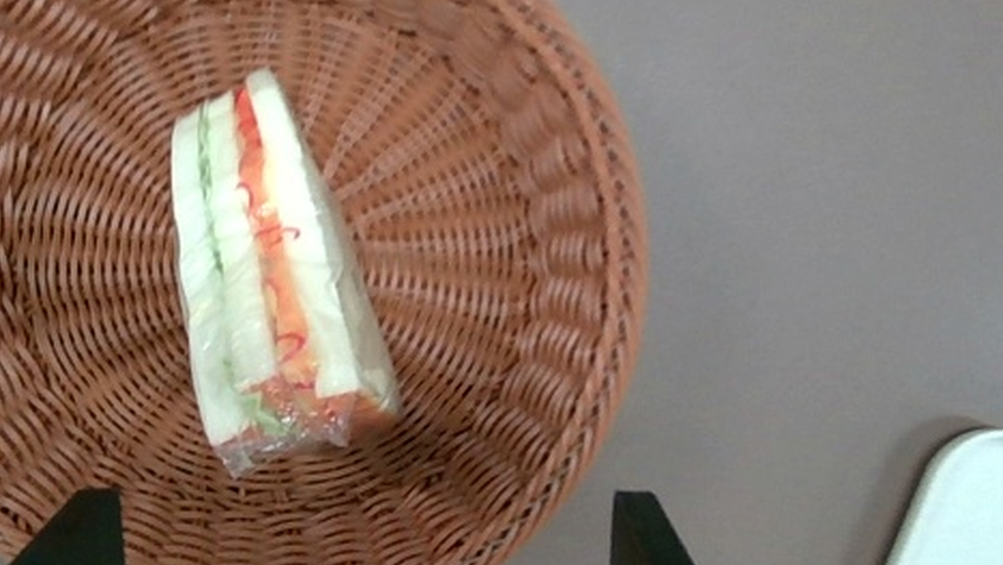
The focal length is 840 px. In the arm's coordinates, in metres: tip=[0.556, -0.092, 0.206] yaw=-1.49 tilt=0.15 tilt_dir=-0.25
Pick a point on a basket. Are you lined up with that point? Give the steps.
Basket: at (1, 102)
Where the gripper would land: (380, 390)
Gap right in the picture ~ -0.147 m
Gap up in the picture ~ 0.103 m
Picture right, in the arm's axes = (cos(yaw), sin(yaw)) = (cos(-1.49), sin(-1.49)) = (0.081, -0.997)
Picture up, in the arm's axes = (-sin(yaw), cos(yaw)) = (0.997, 0.081)
Move = gap right * picture right + gap up * picture up = -0.147 * (0.081, -0.997) + 0.103 * (0.997, 0.081) = (0.091, 0.155) m
Target = tip + move = (0.556, -0.092) + (0.091, 0.155) = (0.647, 0.063) m
Distance to move = sqrt(0.091**2 + 0.155**2) = 0.180 m
Lined up (within 0.02 m)? 0.180 >= 0.02, so no
